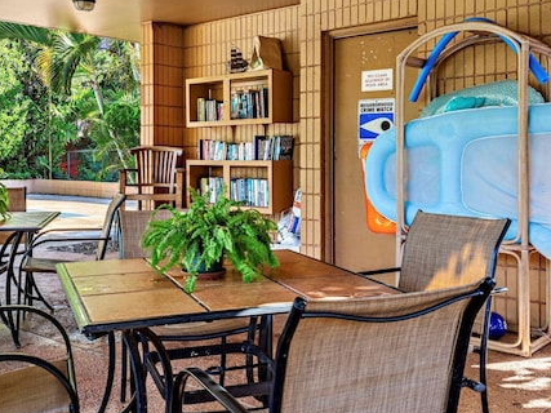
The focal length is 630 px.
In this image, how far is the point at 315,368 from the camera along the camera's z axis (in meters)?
1.31

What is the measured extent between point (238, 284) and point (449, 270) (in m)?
0.79

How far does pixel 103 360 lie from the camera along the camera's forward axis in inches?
136

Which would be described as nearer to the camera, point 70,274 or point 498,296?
point 70,274

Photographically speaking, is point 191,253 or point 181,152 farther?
point 181,152

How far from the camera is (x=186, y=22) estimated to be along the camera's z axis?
264 inches

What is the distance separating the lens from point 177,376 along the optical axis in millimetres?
1713

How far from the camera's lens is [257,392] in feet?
6.88

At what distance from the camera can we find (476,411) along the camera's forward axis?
113 inches

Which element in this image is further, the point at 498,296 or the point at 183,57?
the point at 183,57

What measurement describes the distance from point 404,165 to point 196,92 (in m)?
3.14

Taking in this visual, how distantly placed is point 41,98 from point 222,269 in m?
17.9

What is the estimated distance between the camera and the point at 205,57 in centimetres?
673

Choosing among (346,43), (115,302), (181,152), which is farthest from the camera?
(181,152)

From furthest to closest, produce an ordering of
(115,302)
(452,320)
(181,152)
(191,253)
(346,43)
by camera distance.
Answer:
(181,152)
(346,43)
(191,253)
(115,302)
(452,320)

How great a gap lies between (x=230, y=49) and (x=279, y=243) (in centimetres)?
217

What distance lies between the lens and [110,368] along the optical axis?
2658 millimetres

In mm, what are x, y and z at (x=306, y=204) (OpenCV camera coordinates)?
(266, -18, 5468)

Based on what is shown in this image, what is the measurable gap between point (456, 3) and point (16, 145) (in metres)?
15.9

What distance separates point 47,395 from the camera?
1861 millimetres

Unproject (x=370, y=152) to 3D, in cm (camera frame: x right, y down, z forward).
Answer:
(64, -36, 425)

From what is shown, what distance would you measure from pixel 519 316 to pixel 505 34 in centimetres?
166

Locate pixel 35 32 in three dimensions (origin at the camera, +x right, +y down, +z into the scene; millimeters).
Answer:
(-3877, -2803, 9975)
